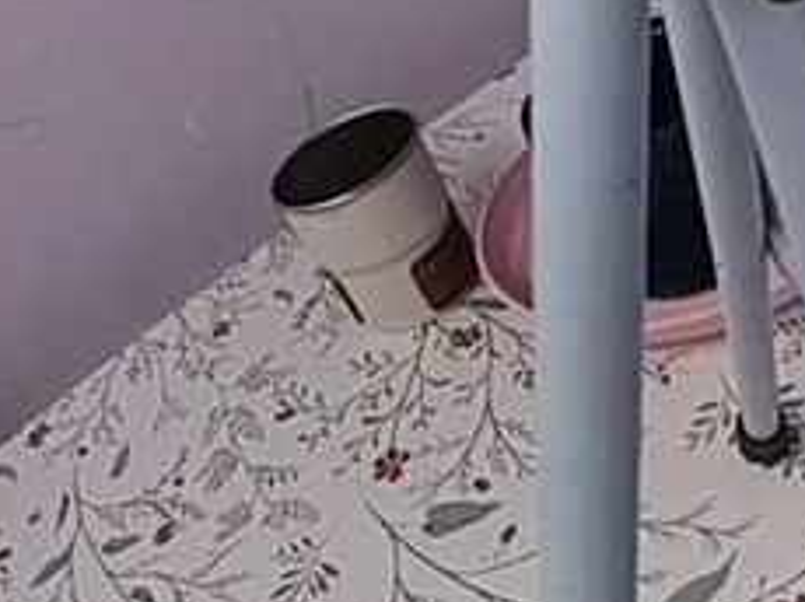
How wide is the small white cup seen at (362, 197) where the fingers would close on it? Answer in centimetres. Approx. 6.8 centimetres.
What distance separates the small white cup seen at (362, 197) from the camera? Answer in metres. Approx. 0.507 metres.
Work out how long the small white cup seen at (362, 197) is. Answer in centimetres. Approx. 10.5 centimetres.
